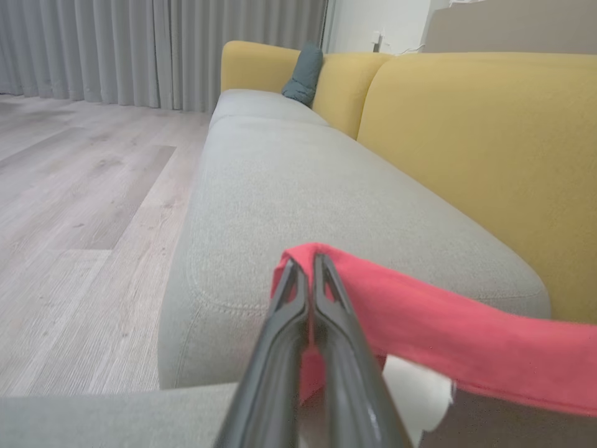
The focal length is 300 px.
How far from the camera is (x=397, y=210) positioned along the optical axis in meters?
0.53

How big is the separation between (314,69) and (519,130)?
5.529ft

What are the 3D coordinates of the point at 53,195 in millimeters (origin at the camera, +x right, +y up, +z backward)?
(-967, 115, -1206)

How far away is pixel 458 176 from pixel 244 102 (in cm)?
123.2

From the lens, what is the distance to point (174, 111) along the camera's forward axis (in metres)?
3.16

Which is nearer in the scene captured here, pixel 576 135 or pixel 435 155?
pixel 576 135

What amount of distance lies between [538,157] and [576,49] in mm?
500

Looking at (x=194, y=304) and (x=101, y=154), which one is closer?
(x=194, y=304)

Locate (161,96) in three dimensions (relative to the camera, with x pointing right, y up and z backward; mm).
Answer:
(-1392, 1299, -3152)

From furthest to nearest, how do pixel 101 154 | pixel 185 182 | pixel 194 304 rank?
pixel 101 154, pixel 185 182, pixel 194 304

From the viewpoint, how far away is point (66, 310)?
0.70m

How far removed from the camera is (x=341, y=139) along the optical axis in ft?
3.53

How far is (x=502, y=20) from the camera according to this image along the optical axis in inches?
39.29

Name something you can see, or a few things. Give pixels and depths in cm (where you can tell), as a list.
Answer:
- garment (501, 354)
- yellow backrest (532, 156): 53.9 cm
- dark teal cushion (303, 75): 206.1 cm

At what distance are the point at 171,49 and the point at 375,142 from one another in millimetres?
2721

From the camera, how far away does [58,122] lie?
2200mm

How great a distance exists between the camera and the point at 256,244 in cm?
39.4

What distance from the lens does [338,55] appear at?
5.767 feet
